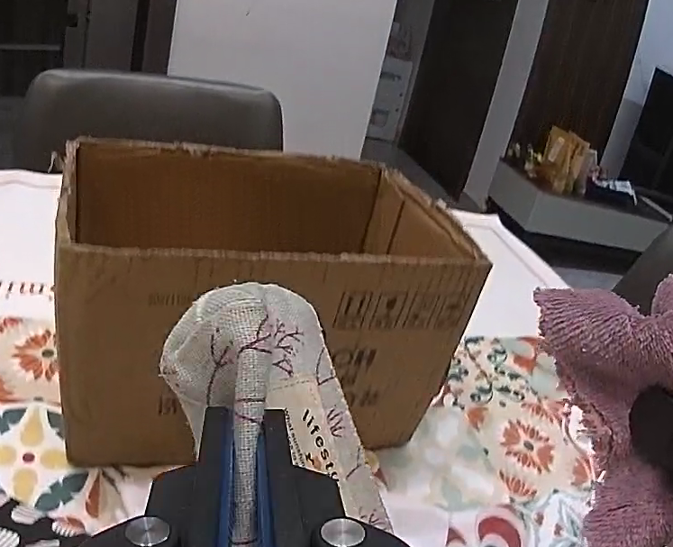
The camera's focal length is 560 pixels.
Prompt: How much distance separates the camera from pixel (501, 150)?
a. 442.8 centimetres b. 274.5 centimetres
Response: b

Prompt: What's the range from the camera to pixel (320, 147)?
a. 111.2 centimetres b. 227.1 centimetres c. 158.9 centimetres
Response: c

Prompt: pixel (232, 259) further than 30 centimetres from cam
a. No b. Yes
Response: a

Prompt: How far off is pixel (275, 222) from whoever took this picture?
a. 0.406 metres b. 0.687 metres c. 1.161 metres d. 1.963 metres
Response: a

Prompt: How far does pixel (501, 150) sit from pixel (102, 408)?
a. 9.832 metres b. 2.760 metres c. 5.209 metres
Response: b

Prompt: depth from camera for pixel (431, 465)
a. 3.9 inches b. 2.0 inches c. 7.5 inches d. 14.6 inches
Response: d

